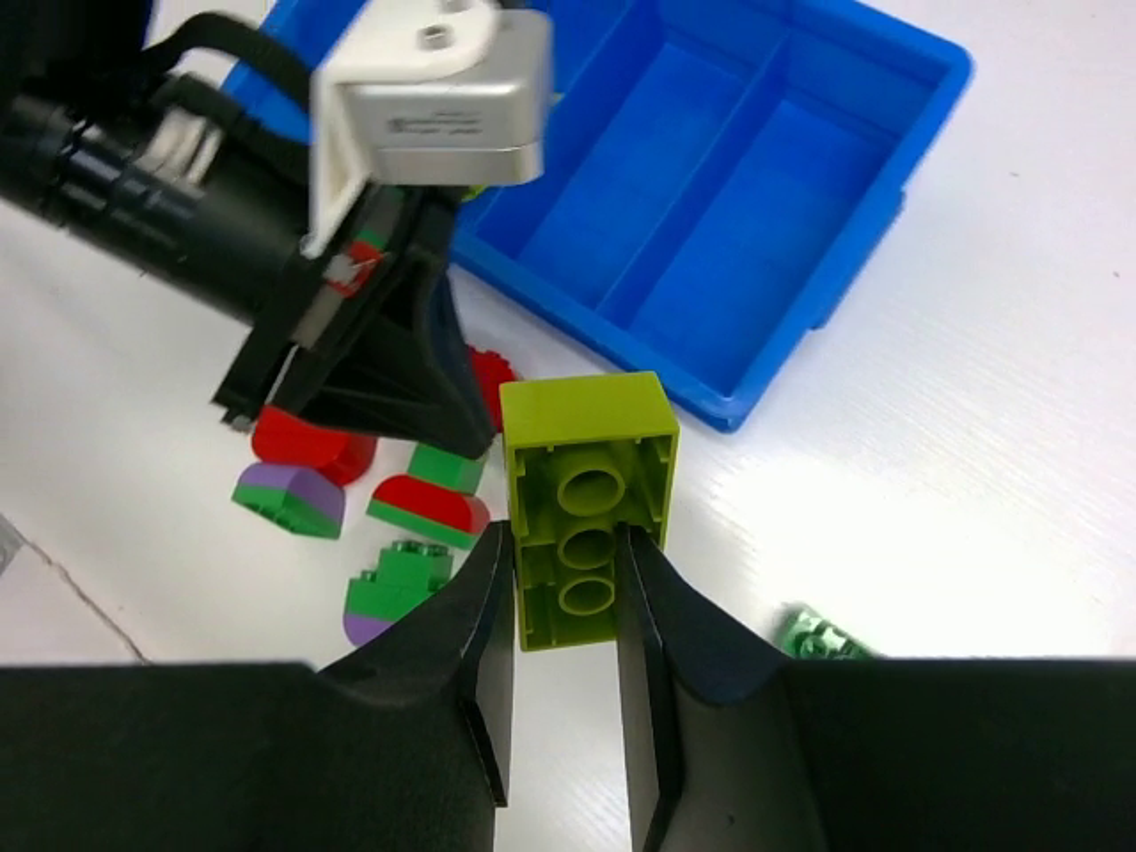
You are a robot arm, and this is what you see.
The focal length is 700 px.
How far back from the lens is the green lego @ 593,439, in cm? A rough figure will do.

12

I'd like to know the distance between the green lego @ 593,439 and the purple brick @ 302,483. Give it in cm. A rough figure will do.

31

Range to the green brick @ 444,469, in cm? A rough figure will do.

39

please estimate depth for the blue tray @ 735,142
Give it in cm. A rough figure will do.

38

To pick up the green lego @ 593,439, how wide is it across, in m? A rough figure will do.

0.03

